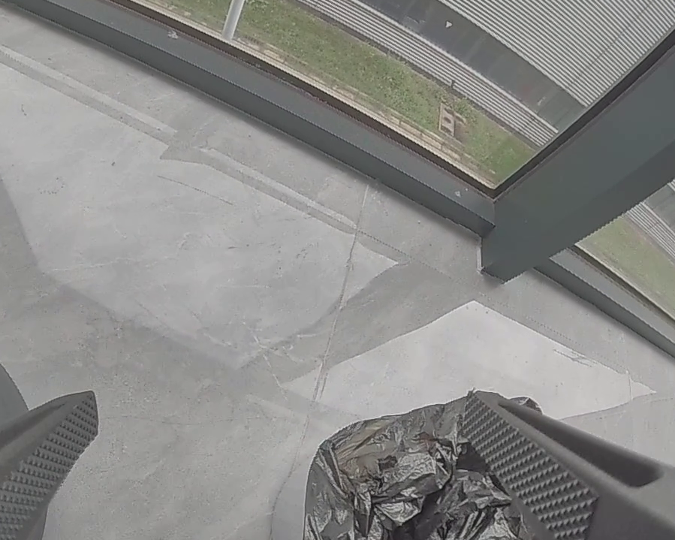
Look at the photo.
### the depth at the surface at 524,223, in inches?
26.5 inches.

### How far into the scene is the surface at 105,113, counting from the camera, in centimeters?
49.3 centimeters.

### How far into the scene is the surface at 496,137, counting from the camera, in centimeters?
67.3 centimeters.

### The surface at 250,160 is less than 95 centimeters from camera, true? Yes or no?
Yes.

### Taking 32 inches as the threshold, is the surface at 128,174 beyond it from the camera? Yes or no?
No.

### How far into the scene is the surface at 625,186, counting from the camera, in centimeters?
50.5 centimeters.

